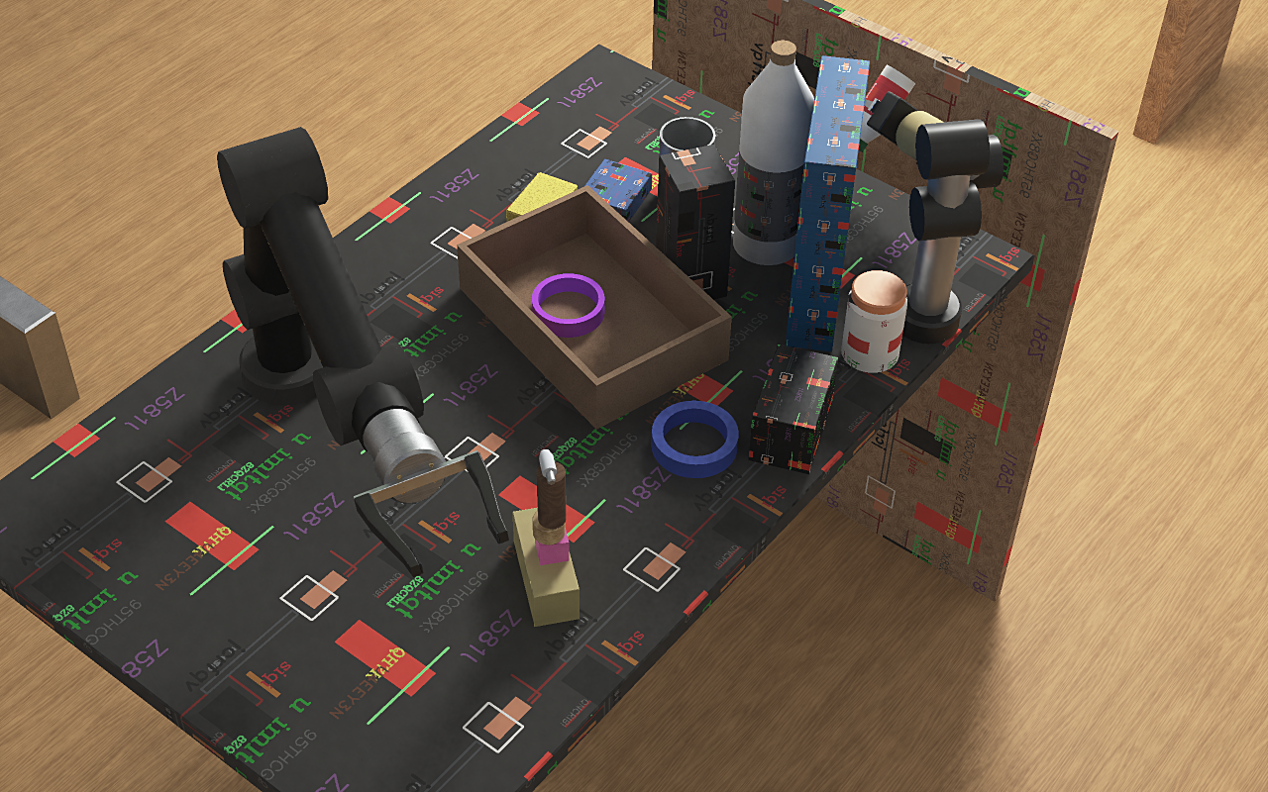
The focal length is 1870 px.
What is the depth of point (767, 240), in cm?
240.1
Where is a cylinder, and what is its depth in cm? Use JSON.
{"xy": [552, 499], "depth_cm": 194.7}
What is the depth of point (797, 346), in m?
2.327
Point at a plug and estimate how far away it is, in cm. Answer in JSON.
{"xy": [548, 466], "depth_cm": 192.4}
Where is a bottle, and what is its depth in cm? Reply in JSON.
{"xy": [772, 159], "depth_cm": 230.6}
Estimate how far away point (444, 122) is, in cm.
404.5
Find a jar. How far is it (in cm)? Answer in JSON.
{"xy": [875, 322], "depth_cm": 223.1}
